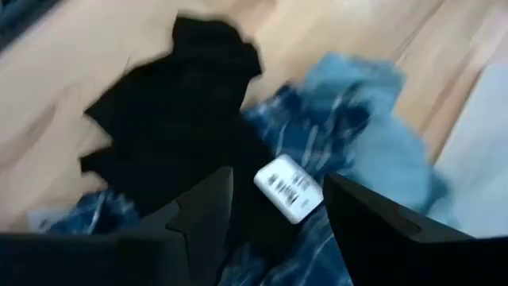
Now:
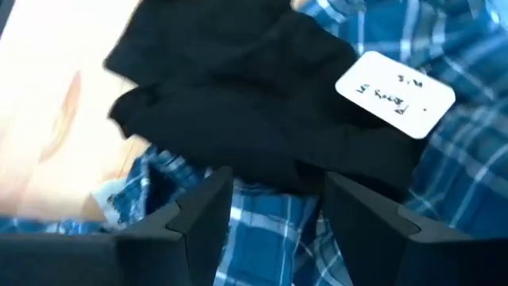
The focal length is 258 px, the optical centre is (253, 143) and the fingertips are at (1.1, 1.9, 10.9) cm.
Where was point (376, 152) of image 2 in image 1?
[271, 225]
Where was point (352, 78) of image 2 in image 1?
[268, 170]
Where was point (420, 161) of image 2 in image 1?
[298, 237]
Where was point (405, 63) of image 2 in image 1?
[303, 168]
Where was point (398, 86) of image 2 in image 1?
[294, 183]
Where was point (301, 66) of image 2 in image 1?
[236, 154]
